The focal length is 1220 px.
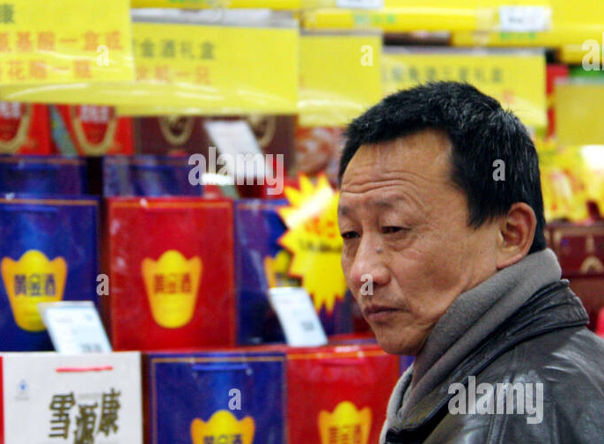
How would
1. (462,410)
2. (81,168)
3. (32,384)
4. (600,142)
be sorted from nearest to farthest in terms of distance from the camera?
(462,410) → (32,384) → (81,168) → (600,142)

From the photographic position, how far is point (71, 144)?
435 centimetres

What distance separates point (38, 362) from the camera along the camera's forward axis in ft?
11.5

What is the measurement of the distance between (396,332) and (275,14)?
319cm

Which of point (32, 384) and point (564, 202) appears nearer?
point (32, 384)

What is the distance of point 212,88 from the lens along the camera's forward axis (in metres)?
4.30

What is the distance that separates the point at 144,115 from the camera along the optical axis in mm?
4457

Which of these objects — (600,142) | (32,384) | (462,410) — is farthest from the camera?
(600,142)

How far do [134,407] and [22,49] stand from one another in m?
1.14

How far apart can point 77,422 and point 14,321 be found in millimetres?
401

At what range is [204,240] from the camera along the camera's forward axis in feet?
13.5

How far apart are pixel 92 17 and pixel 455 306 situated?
7.61 feet

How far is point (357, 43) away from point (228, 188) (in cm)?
84

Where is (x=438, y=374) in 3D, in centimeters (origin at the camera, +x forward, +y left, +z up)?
(169, -19, -21)

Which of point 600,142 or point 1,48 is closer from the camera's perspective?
point 1,48

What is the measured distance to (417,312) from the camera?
1.81 metres

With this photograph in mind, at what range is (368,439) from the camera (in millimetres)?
4251

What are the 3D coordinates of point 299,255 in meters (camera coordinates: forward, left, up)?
(4.35, 0.01, -0.12)

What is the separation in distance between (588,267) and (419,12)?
160 centimetres

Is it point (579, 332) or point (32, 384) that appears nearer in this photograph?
point (579, 332)

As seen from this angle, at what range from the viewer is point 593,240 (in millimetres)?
5957

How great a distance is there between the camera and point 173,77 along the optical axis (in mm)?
4259

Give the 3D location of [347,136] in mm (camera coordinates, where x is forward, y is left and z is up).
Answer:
(2026, -75, 141)
